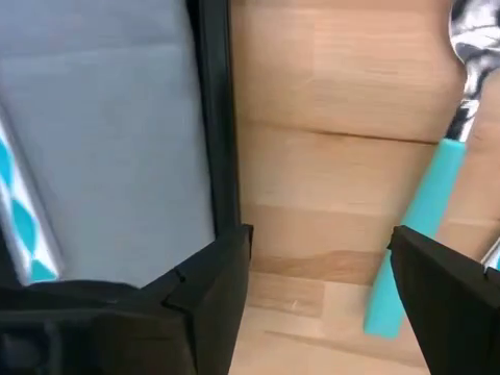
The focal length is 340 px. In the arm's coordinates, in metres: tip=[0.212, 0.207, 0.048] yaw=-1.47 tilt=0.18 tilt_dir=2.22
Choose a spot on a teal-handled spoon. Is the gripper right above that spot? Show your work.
Teal-handled spoon: pixel (454, 156)
Going straight down, the gripper lands at: (337, 171)
Offset right in the picture ~ 0.049 m
Offset up in the picture ~ 0.015 m
Picture right, in the arm's axes = (cos(yaw), sin(yaw)) = (cos(-1.47), sin(-1.47)) = (0.101, -0.995)
Picture up, in the arm's axes = (-sin(yaw), cos(yaw)) = (0.995, 0.101)
Move = offset right * picture right + offset up * picture up = 0.049 * (0.101, -0.995) + 0.015 * (0.995, 0.101) = (0.020, -0.047) m
Target = tip + move = (0.212, 0.207) + (0.020, -0.047) = (0.232, 0.160) m
Length of the move = sqrt(0.020**2 + (-0.047)**2) = 0.051 m
Lined up (within 0.02 m)? 0.051 >= 0.02, so no
